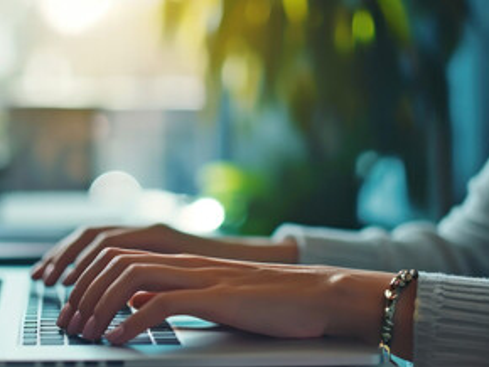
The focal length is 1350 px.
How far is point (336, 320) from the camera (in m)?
0.717
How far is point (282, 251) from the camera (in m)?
0.962
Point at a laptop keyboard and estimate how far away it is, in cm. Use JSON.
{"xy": [56, 335], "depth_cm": 71.6}
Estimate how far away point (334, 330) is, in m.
0.719
